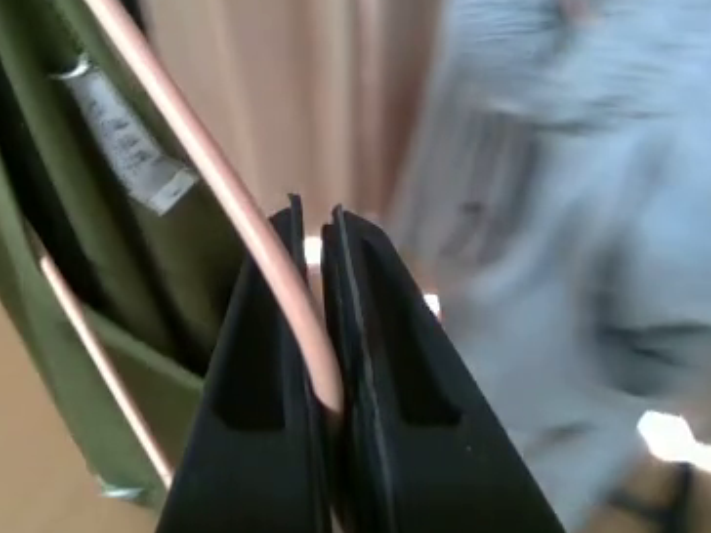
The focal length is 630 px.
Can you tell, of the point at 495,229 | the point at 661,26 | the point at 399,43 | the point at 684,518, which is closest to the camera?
the point at 661,26

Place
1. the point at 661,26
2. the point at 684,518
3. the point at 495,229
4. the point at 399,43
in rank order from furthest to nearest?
the point at 684,518, the point at 399,43, the point at 495,229, the point at 661,26

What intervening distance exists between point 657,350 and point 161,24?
3.108ft

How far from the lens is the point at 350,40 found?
2.784ft

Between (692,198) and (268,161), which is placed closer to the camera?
(692,198)

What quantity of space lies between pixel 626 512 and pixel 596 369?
3.016 feet

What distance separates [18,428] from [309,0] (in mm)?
1000

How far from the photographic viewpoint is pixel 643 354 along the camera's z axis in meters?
0.301

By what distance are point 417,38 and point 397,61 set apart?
4.8 cm

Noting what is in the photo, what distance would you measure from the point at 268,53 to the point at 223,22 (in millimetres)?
83

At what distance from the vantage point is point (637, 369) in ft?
1.011

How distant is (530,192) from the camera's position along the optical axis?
396 millimetres

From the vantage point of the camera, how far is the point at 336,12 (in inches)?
32.61

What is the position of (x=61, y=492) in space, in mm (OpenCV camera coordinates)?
(-558, 433, 1156)

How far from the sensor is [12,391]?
1.267 metres

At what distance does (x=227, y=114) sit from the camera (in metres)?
1.142

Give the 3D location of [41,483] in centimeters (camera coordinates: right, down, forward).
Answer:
(-60.2, 42.0, 116.5)

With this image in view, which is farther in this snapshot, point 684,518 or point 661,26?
point 684,518

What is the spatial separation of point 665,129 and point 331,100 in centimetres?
76.3

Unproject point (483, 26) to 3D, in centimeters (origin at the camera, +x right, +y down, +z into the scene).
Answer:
(8.2, -15.5, 42.5)

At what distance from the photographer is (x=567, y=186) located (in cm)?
31.2

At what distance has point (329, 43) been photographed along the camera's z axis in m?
0.882

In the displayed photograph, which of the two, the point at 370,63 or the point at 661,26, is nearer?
the point at 661,26
